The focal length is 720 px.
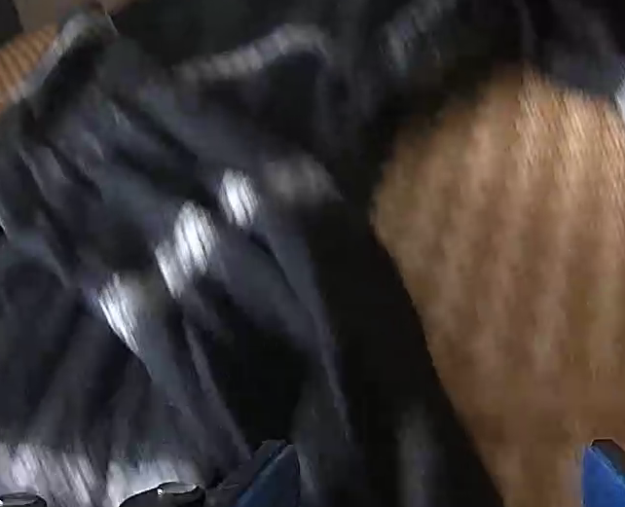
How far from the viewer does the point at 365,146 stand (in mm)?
307

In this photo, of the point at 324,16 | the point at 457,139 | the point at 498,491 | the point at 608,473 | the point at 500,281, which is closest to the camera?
the point at 608,473

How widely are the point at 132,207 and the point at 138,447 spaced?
11.9cm

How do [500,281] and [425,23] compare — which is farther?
[425,23]

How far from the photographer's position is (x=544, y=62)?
0.969ft

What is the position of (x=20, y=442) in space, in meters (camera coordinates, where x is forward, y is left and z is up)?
(0.265, 0.118, -0.072)

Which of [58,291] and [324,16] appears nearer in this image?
[58,291]

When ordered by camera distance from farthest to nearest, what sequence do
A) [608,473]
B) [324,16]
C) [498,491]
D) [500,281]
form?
[324,16] → [500,281] → [498,491] → [608,473]

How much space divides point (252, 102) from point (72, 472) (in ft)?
0.64

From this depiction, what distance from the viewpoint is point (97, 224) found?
1.080 feet

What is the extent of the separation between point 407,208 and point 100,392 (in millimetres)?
137

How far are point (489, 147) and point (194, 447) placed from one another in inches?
6.36

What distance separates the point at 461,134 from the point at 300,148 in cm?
6.9

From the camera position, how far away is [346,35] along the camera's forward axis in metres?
0.35

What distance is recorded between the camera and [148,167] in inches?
13.43

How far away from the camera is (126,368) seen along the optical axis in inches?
10.44

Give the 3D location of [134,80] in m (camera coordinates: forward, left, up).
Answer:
(0.415, 0.107, 0.102)

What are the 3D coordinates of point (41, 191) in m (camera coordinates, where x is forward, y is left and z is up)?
(0.376, 0.149, 0.034)

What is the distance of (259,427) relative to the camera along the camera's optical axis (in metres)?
0.22

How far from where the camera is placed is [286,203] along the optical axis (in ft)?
0.87

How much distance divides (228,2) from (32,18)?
1.561 ft

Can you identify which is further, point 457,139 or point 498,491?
point 457,139

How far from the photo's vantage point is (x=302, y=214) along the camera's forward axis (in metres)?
0.26
